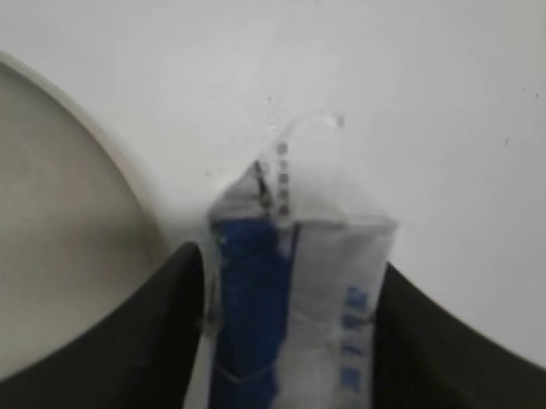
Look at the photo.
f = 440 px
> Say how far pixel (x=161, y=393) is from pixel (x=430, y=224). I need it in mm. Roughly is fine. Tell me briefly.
122mm or so.
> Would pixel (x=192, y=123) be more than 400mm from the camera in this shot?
No
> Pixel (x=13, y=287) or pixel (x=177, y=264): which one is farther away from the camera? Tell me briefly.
Pixel (x=13, y=287) is deeper.
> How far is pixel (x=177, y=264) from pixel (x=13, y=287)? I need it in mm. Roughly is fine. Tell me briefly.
79mm or so.
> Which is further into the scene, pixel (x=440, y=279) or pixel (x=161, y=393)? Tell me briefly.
Pixel (x=440, y=279) is deeper.
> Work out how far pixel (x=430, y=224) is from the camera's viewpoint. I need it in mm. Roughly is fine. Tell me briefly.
169mm.
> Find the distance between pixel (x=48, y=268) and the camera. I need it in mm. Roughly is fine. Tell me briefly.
Approximately 150mm.
